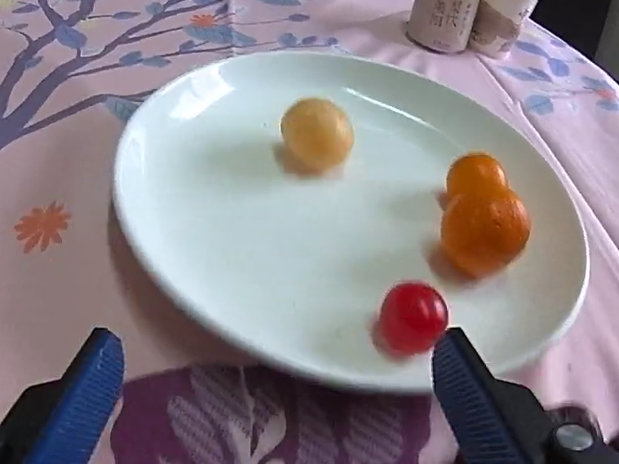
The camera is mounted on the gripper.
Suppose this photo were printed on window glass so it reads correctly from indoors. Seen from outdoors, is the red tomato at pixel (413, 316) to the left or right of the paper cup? right
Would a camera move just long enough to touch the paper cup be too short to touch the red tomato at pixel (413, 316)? no
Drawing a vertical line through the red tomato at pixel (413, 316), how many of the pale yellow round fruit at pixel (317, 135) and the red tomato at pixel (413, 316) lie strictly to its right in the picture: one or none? none
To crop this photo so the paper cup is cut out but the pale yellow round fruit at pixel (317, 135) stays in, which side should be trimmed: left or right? right
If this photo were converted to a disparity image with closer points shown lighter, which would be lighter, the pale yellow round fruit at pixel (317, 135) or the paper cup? the pale yellow round fruit
